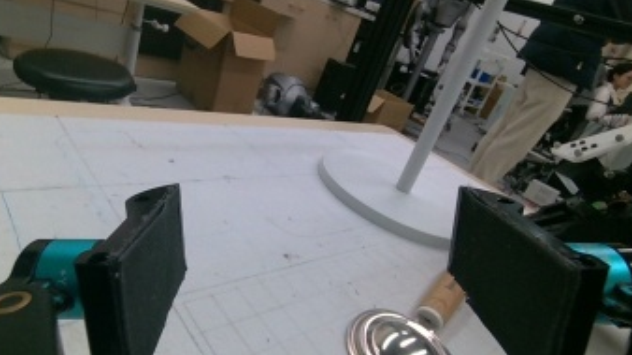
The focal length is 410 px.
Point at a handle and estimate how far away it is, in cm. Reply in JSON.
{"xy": [445, 298], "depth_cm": 30.2}
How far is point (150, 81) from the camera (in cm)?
262.1
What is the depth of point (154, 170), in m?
0.364
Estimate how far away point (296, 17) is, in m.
2.931
